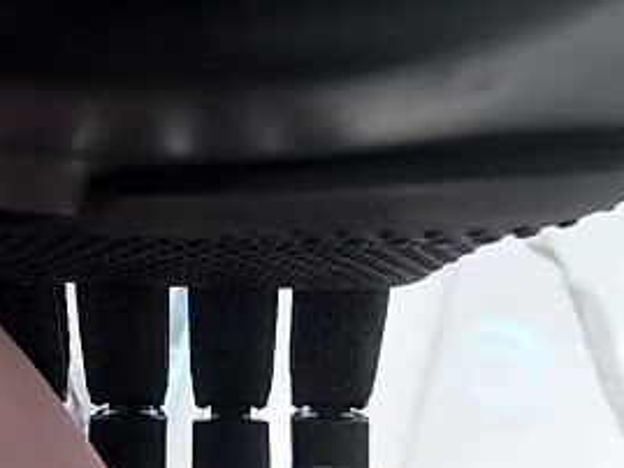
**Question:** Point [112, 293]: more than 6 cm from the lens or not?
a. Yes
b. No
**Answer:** a. Yes

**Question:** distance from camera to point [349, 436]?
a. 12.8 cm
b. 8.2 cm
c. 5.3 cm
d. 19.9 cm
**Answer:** a. 12.8 cm

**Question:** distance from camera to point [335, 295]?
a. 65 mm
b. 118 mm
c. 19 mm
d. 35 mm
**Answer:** b. 118 mm

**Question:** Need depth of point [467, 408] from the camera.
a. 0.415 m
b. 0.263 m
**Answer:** a. 0.415 m

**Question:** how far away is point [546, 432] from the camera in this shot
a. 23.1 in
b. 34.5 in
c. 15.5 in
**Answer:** c. 15.5 in

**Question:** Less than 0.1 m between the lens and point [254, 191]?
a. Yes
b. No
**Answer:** a. Yes

